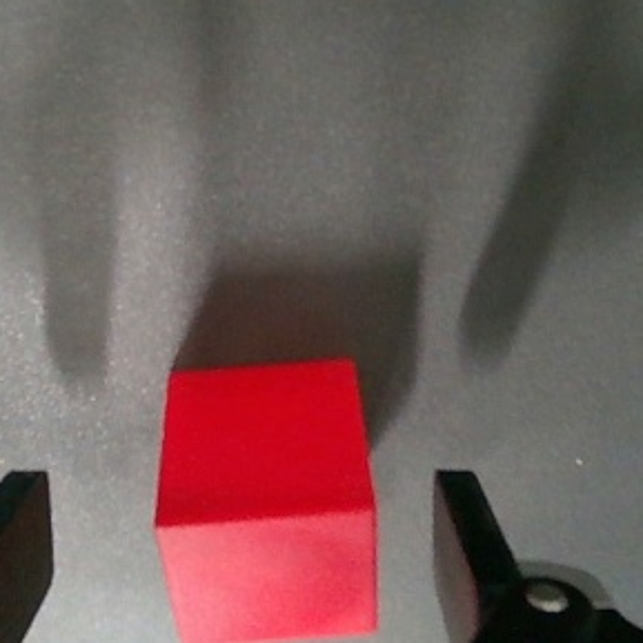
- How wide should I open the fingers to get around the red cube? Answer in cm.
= 3.3
